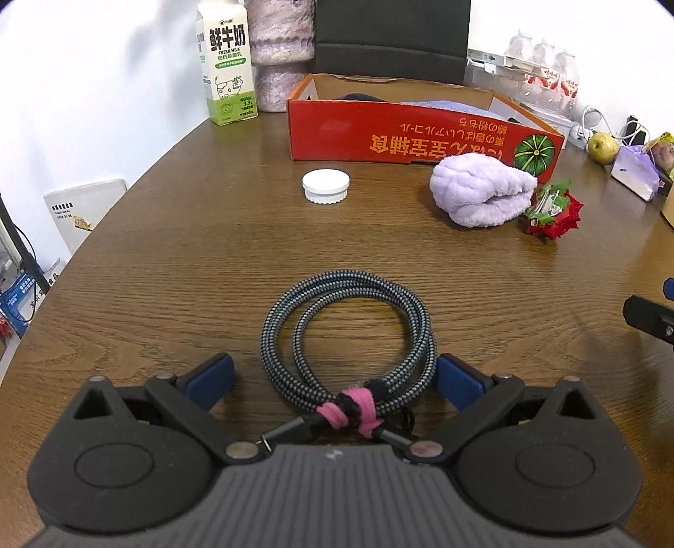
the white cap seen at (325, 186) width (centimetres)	4
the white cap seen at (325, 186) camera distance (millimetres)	255
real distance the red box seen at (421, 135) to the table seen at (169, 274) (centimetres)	27
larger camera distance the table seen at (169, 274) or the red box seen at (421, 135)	red box
